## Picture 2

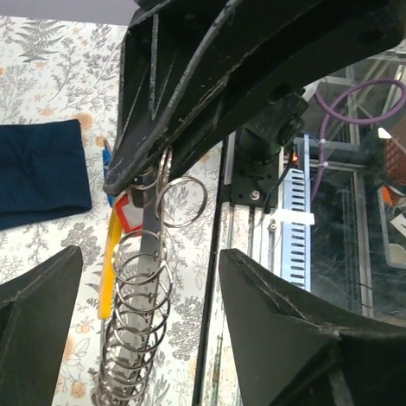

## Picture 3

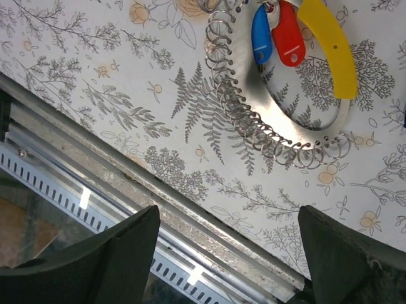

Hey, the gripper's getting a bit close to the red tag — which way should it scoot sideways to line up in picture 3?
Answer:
Right.
